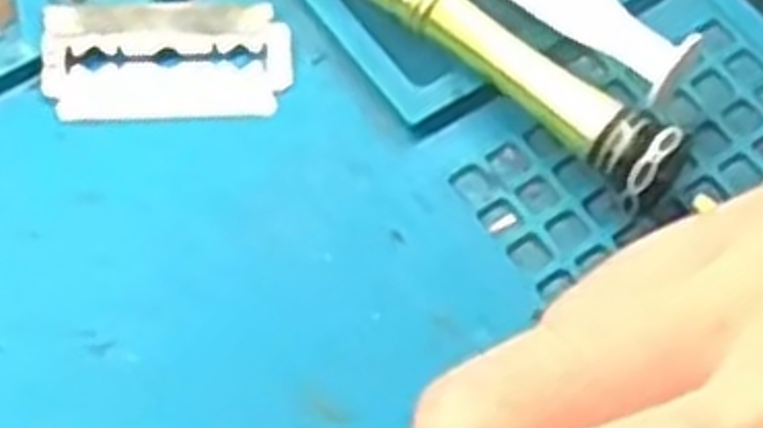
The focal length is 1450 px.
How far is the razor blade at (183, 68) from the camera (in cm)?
25.6
